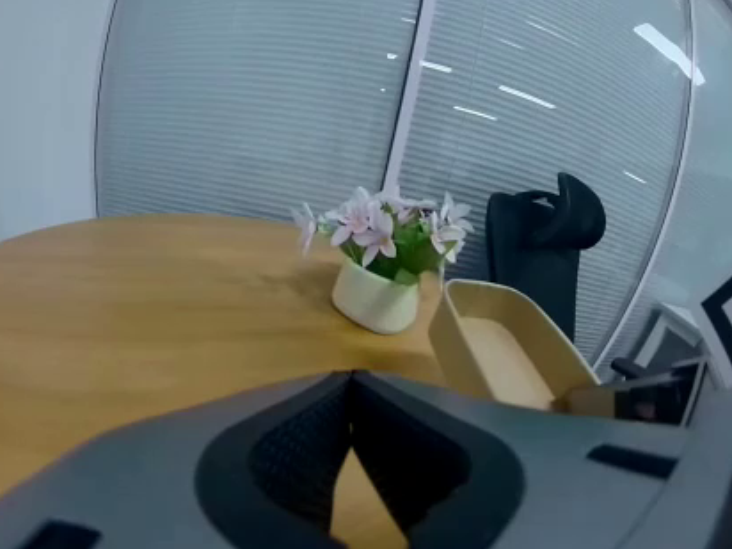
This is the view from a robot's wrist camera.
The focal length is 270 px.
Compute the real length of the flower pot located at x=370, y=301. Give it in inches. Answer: 5 in.
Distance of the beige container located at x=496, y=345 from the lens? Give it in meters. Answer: 0.23 m.
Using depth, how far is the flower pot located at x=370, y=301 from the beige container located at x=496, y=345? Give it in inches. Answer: 6 in.
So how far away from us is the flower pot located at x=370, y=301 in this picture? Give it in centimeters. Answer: 34 cm.
